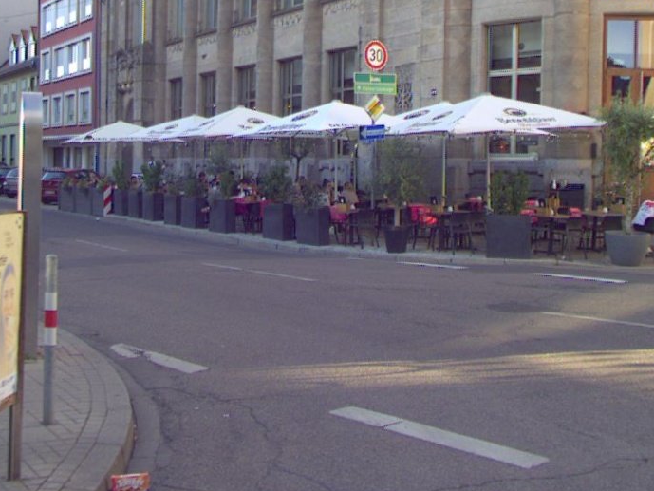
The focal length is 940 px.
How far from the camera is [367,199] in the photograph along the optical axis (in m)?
22.7

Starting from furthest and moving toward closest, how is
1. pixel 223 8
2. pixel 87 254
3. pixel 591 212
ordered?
1. pixel 223 8
2. pixel 591 212
3. pixel 87 254

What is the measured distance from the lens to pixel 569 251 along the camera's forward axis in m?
18.6

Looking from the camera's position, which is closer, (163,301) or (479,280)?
(163,301)

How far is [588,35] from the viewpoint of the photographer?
24.8 m

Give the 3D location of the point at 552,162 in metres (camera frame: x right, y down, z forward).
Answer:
(5.70, -2.07, 25.22)

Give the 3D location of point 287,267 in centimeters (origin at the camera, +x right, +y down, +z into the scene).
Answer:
(-63, 31, 1457)

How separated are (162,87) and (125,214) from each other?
1778cm

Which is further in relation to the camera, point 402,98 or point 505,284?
point 402,98

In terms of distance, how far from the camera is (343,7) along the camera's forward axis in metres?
31.9

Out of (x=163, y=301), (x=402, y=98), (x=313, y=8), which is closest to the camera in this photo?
(x=163, y=301)

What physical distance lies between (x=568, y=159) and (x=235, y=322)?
16.9 m

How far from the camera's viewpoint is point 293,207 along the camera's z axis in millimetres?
21543

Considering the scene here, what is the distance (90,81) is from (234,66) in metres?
16.8

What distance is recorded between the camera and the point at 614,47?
2610 cm

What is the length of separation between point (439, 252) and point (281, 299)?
306 inches

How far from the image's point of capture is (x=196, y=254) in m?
16.6

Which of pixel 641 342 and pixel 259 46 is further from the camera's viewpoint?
pixel 259 46

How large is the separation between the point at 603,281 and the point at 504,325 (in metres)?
4.00

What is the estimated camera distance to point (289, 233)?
21.2m

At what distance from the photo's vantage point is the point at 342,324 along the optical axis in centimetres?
957

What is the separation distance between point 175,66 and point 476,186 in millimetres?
20974

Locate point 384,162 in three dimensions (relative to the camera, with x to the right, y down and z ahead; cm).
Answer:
(114, -164, 1952)
